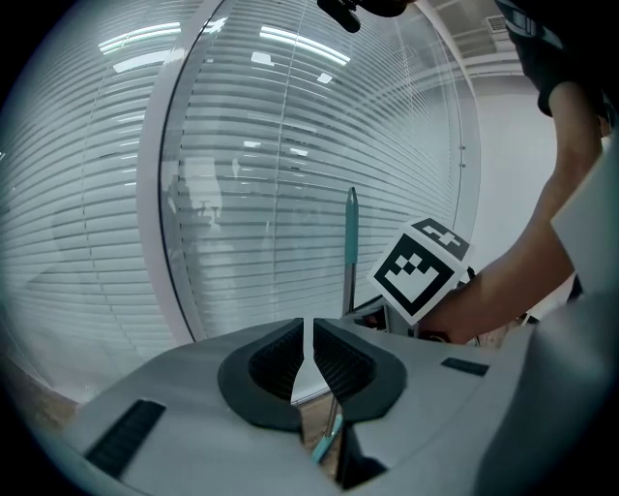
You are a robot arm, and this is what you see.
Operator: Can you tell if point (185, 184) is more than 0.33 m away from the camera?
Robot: No
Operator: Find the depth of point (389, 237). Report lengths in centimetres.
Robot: Approximately 37.3 cm.
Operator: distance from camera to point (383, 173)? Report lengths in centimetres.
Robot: The depth is 29.5 cm.
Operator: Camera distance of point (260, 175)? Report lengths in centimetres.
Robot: Point (260, 175) sits about 19.3 cm away.
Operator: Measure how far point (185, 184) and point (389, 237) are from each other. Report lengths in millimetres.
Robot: About 446 mm apart.
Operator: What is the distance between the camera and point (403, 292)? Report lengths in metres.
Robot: It's roughly 0.107 m from the lens.
